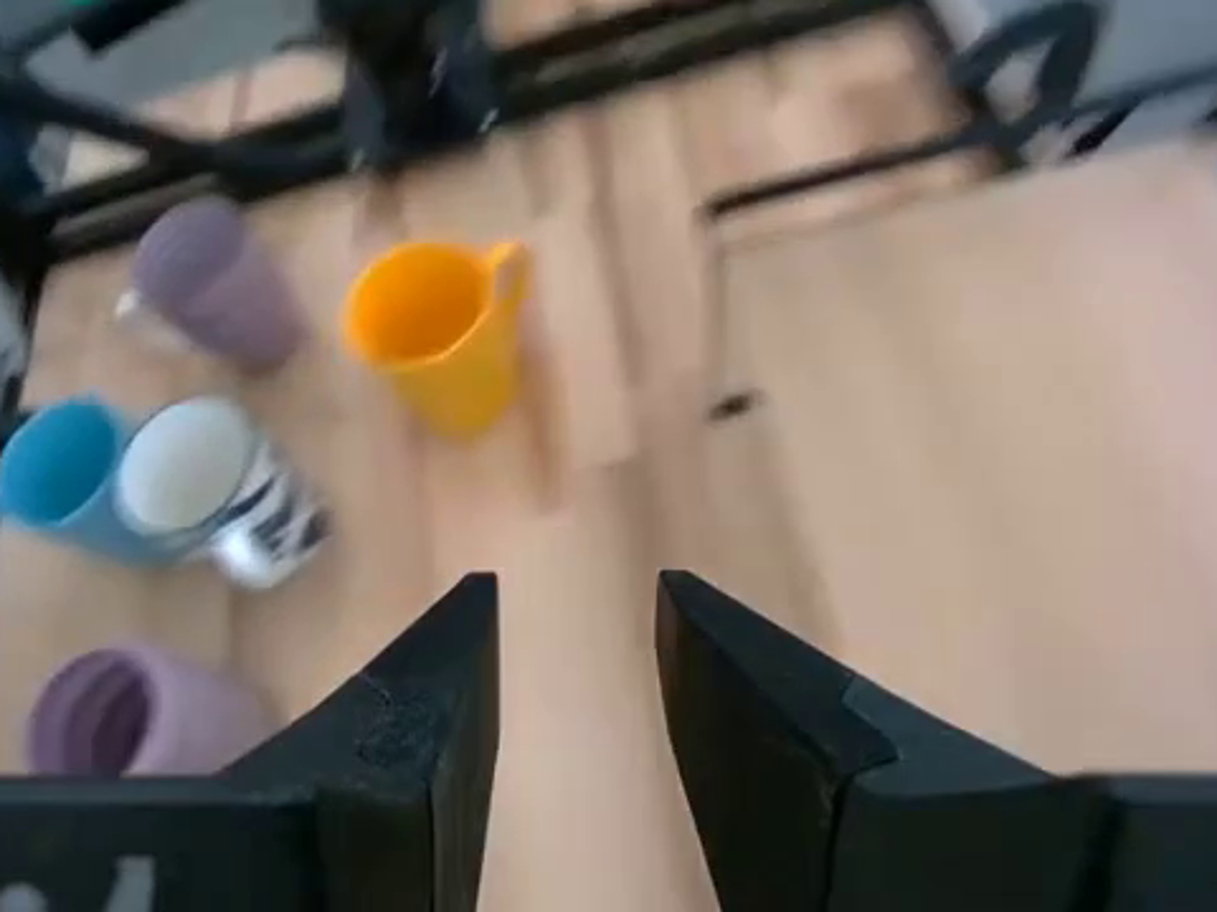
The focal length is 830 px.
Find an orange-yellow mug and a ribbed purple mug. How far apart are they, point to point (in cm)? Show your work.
Orange-yellow mug: at (439, 295), depth ≈ 51.1 cm
Ribbed purple mug: at (128, 697), depth ≈ 44.9 cm
Gap in the image plane ≈ 28.6 cm
Depth gap = 51.1 − 44.9 = 6.2 cm
Distance = √(gap in the image plane² + depth gap²) = √(28.6² + 6.2²) = 29.3 cm
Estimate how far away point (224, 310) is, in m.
0.528
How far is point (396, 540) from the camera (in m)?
0.513
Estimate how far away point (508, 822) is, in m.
0.424
